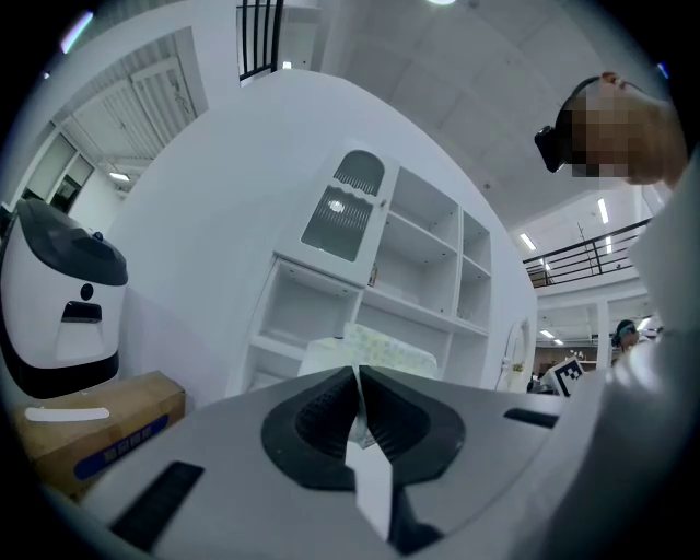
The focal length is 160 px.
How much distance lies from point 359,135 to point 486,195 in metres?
5.186

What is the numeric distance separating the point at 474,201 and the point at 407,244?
3.840ft

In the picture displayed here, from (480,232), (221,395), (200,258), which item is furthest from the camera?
(480,232)

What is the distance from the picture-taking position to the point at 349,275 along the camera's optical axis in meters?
0.496

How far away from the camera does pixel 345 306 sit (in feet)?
2.009

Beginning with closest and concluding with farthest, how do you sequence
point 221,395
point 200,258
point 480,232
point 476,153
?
point 221,395
point 200,258
point 480,232
point 476,153

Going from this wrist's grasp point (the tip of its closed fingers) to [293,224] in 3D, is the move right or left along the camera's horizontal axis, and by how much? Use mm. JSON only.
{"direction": "left", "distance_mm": 188}

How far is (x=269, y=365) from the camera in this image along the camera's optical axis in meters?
0.590

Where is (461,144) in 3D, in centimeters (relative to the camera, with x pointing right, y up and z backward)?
(286.0, 359.1, -311.9)

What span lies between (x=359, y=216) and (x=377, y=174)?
0.247 metres

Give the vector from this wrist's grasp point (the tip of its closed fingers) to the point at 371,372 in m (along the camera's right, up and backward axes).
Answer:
(0.005, -0.007, 0.010)

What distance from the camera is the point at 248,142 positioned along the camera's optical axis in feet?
2.487

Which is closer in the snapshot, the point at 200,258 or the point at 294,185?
the point at 200,258

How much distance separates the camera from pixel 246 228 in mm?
675

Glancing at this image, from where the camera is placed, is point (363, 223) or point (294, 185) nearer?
point (363, 223)

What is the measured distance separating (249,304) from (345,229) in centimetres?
49.4

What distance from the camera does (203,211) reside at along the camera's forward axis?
24.65 inches

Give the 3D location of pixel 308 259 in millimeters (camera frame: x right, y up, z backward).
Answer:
(-125, 63, -470)

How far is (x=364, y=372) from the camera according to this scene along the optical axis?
0.331ft

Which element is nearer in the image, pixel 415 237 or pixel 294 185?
pixel 415 237

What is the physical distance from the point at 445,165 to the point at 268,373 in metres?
2.035

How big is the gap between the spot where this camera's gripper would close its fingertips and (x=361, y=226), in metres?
0.499

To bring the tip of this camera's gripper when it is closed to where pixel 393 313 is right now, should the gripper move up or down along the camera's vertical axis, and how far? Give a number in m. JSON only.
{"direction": "down", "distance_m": 0.103}

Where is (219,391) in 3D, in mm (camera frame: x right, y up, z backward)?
(-557, -462, -505)

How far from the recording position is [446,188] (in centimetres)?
114.7

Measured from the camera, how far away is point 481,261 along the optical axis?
81.3cm

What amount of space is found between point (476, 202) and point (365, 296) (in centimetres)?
153.7
